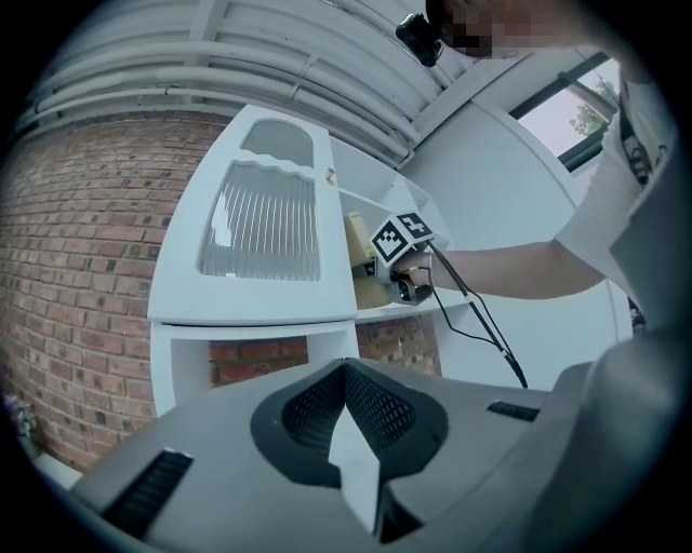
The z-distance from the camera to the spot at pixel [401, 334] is 0.78 meters.
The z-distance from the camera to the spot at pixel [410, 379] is 0.08 meters.
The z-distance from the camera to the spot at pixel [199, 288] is 0.16 meters.
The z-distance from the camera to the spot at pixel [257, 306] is 0.20 meters.
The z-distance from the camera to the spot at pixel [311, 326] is 0.24 meters.
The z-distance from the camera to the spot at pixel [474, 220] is 0.87 meters.
